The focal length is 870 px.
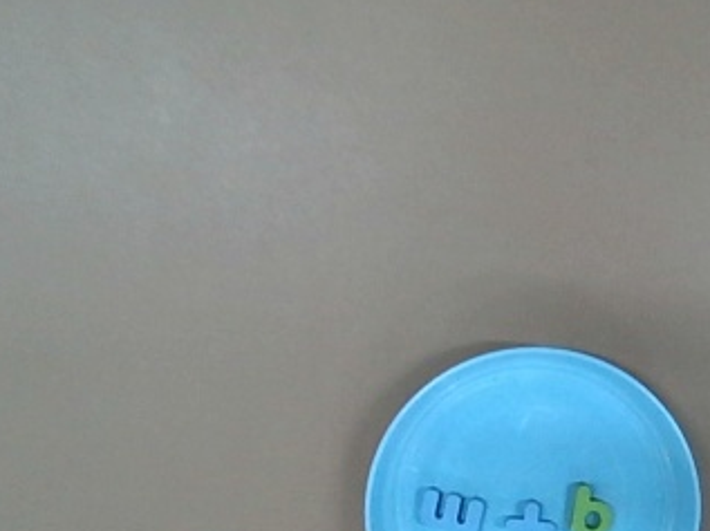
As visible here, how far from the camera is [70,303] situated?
0.550 m

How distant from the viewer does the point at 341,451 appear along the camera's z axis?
536 millimetres

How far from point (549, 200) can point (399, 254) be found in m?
0.096

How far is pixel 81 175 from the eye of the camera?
0.545m

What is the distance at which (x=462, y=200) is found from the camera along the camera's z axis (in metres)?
0.521

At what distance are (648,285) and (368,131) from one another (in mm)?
192

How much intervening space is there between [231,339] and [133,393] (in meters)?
0.069

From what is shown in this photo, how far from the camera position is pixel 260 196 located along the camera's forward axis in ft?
1.751

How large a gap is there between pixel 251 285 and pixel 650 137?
25.5 centimetres

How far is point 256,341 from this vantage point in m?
0.539

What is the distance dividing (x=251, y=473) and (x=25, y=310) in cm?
16.7

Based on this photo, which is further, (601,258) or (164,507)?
(164,507)

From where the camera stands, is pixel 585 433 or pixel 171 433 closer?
pixel 585 433

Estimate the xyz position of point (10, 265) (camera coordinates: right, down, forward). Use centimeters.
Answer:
(-20.3, 0.1, 55.2)

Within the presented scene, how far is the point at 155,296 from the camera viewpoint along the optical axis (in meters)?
0.544

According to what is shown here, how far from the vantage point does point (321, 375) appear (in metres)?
0.535

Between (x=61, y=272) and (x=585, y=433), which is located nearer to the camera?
(x=585, y=433)

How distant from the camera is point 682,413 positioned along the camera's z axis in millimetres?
512

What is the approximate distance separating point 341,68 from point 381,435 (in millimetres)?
221

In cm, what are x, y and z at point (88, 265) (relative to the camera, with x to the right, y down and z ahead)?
(-15.7, 0.1, 54.7)

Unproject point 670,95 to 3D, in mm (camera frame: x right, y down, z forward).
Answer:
(188, -102, 503)
